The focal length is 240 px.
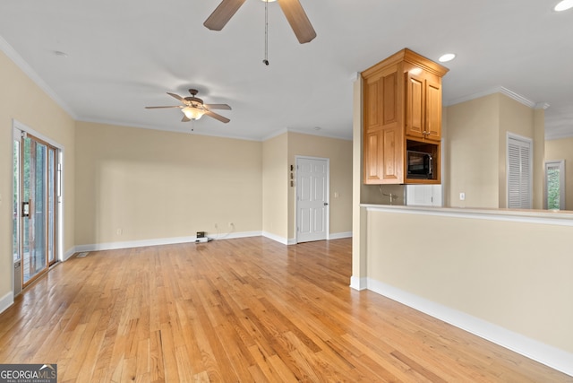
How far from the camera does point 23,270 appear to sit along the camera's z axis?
3.16m

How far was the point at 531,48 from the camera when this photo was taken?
255 cm

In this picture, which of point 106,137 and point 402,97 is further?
point 106,137

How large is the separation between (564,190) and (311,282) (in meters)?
7.57

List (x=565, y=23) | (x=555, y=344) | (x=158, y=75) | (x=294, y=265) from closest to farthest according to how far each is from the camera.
(x=555, y=344) → (x=565, y=23) → (x=158, y=75) → (x=294, y=265)

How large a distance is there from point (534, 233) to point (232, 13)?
2716 millimetres

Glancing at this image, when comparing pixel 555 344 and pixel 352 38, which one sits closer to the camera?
pixel 555 344

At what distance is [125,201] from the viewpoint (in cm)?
535

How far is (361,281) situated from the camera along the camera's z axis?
3.15m

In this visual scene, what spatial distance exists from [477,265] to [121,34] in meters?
3.95

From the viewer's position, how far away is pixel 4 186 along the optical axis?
8.62ft

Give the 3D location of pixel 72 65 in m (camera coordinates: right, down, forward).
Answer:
(-2.55, -1.50, 2.91)

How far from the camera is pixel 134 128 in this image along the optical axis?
5438 mm

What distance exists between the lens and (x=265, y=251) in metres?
5.09

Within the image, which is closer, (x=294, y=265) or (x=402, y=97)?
(x=402, y=97)

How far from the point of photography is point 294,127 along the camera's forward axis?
5.73m

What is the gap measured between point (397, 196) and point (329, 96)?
6.14ft

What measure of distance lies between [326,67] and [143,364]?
338cm

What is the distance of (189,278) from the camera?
3.52 meters

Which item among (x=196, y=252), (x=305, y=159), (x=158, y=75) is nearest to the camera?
(x=158, y=75)

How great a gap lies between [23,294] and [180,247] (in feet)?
8.61

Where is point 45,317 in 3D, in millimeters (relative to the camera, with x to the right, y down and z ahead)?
(-2371, 1241, 2402)

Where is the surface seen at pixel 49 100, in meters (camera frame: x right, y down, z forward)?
(-3.58, -1.38, 3.70)
